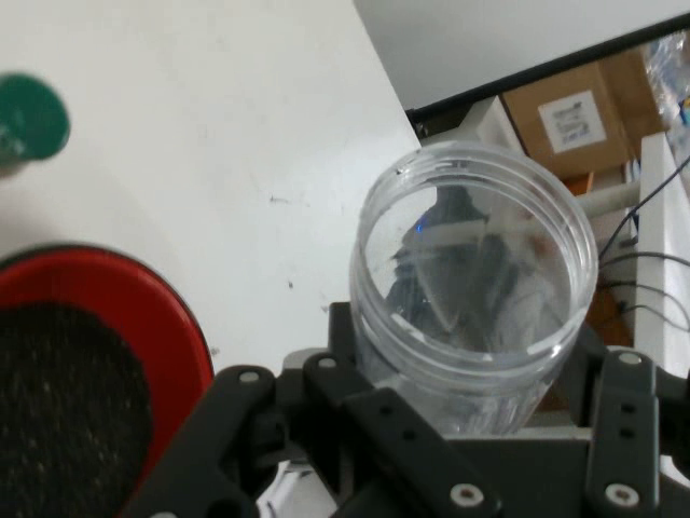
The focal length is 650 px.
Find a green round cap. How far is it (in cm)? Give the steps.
Position in the image: (30, 119)
Endpoints: (35, 77), (35, 160)
Size in pixels = 160 - 77 = 83 px
Actual size: about 3.4 cm
Distance = focal length * actual size / size in pixels = 650 * 3.4 / 83 = 26.6 cm
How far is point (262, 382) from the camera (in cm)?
14.1
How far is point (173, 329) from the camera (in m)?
0.362
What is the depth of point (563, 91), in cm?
115.8
